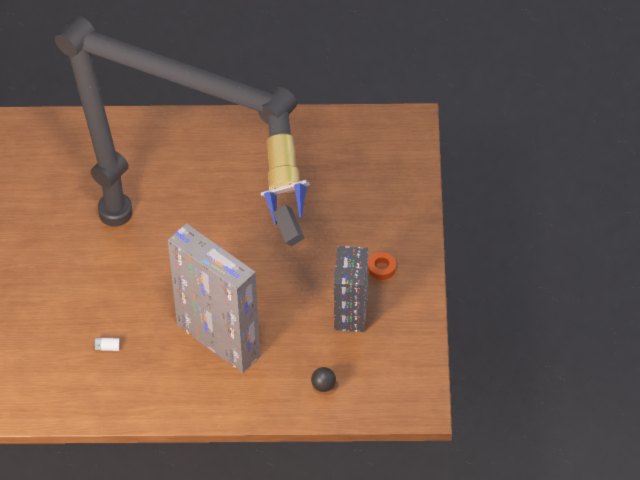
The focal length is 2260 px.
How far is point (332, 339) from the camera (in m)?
4.718
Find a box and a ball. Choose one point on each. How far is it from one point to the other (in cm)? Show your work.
Box: at (350, 288), depth ≈ 460.4 cm
Ball: at (323, 379), depth ≈ 460.2 cm
Difference across the image ≈ 19.3 cm
Depth difference = 460.4 - 460.2 = 0.2 cm
Straight-line distance = sqrt(difference across the image^2 + depth difference^2) = sqrt(19.3^2 + 0.2^2) = 19.3 cm
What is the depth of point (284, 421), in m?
4.599
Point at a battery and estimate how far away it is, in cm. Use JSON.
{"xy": [107, 344], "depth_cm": 468.8}
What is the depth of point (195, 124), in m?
5.069
